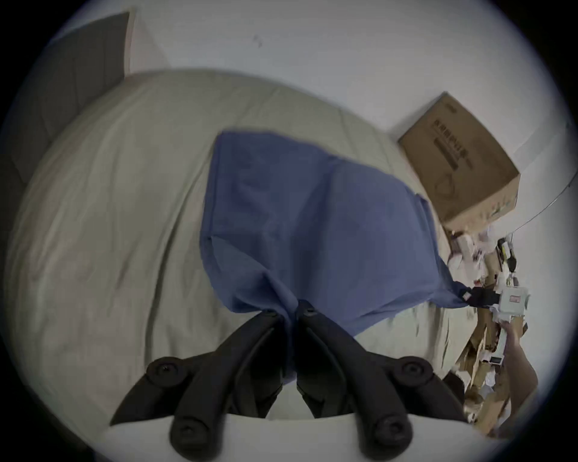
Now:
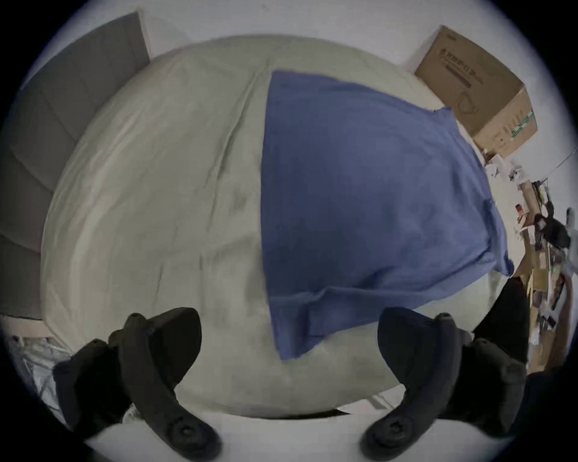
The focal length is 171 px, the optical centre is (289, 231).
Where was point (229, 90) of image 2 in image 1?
[141, 230]
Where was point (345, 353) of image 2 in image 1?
out of view
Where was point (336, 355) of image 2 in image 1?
out of view
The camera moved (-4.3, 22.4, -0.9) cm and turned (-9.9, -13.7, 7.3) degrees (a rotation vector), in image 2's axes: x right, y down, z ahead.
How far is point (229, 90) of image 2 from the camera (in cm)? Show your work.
In image 1: (141, 230)
Lens distortion: too large to triangulate
Estimated depth: about 21.1 cm
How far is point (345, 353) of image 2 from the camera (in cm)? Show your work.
In image 1: out of view, so can't triangulate
Estimated depth: about 12.1 cm
